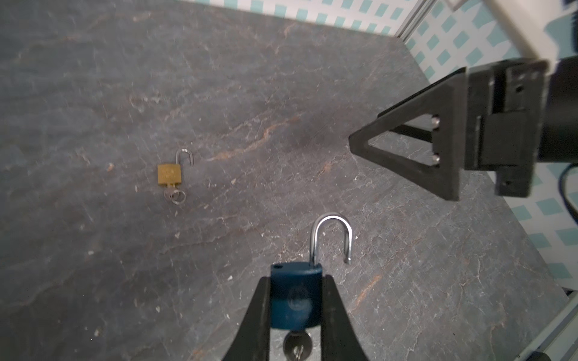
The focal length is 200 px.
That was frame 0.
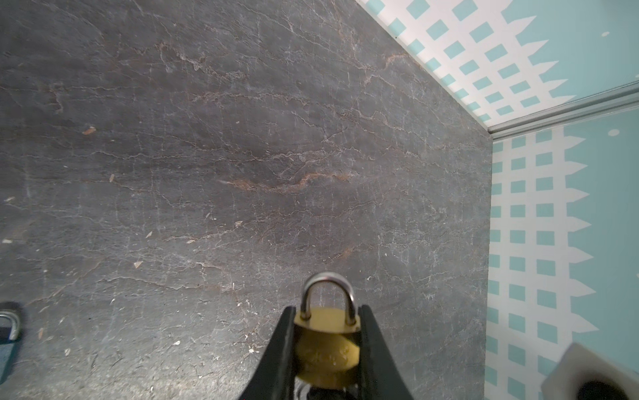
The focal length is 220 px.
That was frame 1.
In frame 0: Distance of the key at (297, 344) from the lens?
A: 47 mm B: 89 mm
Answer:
B
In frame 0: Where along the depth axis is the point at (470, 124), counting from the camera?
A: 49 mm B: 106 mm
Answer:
B
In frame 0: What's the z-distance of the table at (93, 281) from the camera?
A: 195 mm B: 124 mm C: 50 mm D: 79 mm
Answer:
A
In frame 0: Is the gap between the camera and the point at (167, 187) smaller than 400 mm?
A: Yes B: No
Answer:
A
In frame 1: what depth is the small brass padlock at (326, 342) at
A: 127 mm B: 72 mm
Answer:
B
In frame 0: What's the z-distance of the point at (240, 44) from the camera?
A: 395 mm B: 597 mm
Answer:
A
